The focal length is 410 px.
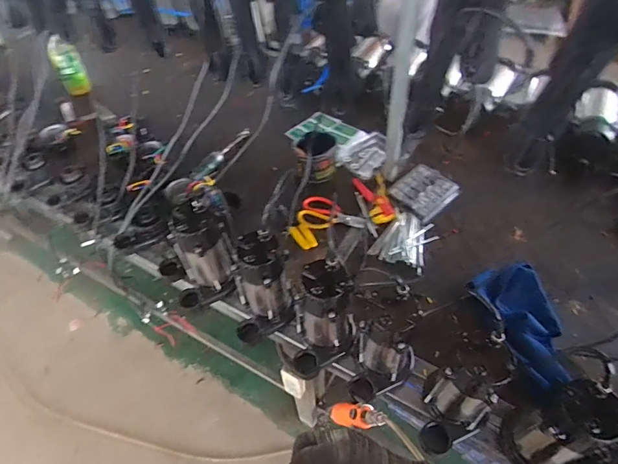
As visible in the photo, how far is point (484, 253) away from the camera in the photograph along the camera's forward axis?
103.3cm

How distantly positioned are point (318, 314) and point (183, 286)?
1.524ft

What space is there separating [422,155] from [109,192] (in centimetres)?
94.0

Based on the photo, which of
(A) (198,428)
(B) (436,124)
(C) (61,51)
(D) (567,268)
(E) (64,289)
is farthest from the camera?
(E) (64,289)

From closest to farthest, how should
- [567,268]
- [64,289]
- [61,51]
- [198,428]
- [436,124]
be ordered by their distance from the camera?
[567,268]
[436,124]
[61,51]
[198,428]
[64,289]

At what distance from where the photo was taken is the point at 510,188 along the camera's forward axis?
1.117 metres

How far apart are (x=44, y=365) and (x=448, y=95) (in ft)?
6.075

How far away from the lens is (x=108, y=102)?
1.543 metres

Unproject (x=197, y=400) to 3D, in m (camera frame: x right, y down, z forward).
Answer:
(-0.453, 0.686, 1.654)

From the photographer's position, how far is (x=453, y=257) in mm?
1016

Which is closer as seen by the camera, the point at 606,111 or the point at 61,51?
the point at 606,111

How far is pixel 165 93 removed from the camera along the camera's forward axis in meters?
1.514

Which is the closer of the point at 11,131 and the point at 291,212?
the point at 291,212

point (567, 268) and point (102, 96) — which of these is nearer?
point (567, 268)

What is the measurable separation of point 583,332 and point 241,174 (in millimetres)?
1084

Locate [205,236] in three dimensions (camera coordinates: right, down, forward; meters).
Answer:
(-0.213, 0.010, 0.830)

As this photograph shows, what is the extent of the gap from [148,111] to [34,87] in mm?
392

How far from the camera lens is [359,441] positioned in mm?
400

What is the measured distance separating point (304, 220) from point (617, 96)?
3.334 ft

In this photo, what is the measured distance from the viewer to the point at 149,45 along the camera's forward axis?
1027 mm

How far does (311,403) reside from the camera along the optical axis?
1.277m

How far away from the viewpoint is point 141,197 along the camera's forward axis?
3.510 ft

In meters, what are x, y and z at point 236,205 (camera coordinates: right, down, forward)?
(-0.197, -0.073, 1.095)
